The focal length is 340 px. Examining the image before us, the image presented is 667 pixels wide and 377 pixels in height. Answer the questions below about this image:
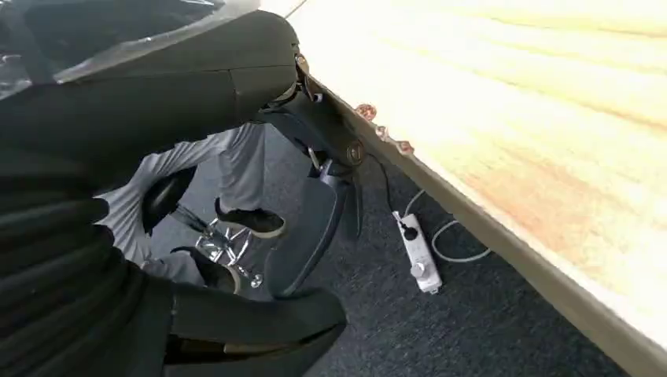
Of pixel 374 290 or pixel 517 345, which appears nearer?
pixel 517 345

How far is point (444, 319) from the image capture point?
2.595 feet

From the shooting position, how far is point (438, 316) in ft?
2.641

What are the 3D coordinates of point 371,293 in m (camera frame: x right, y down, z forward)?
(0.088, 0.283, 0.924)

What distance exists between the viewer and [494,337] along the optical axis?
0.719 m

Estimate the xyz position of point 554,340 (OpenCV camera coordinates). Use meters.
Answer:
(0.433, 0.303, 0.672)

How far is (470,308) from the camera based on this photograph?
783 mm

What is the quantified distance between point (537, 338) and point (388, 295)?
34.7 cm

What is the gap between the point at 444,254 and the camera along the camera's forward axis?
2.998ft

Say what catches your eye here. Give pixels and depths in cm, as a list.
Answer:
- power strip (417, 251): 90.1 cm

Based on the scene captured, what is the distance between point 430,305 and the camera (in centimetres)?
83.8

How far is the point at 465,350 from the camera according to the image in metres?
0.727

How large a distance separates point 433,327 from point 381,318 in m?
0.137

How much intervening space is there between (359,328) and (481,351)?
0.978 feet

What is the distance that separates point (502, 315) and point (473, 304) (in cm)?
6.6

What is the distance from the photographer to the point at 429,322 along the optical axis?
805 millimetres
